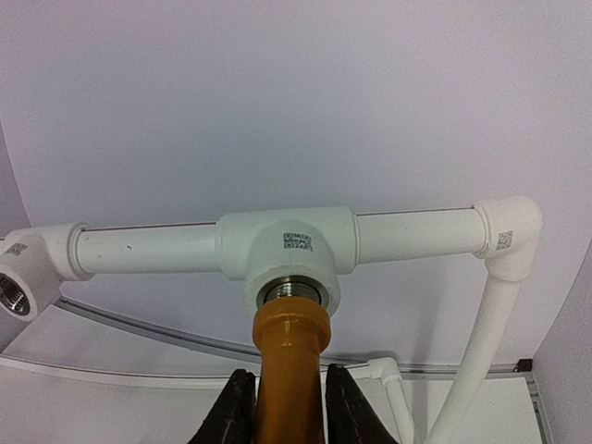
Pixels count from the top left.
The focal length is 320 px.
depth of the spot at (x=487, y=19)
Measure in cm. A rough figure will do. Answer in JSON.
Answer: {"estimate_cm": 26}
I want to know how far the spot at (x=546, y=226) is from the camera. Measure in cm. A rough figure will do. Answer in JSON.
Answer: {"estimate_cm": 35}
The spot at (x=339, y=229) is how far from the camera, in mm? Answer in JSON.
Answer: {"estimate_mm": 148}
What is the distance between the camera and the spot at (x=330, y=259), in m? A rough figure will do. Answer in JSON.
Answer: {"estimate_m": 0.13}
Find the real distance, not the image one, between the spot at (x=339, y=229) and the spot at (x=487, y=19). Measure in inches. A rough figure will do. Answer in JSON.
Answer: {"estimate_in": 13}
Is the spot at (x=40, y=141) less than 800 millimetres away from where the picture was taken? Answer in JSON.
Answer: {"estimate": true}
